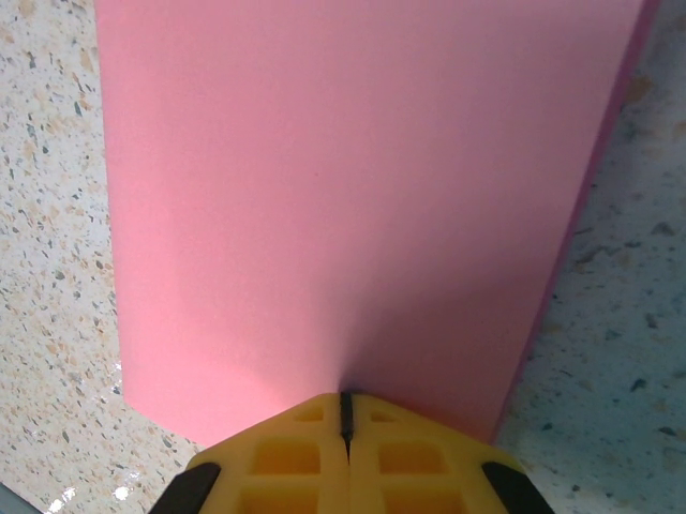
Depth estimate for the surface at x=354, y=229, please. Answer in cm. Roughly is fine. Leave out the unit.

8

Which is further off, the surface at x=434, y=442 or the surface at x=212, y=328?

surface at x=212, y=328

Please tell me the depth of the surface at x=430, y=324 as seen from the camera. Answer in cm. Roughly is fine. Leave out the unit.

8

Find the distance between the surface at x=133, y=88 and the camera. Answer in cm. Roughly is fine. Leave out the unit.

9

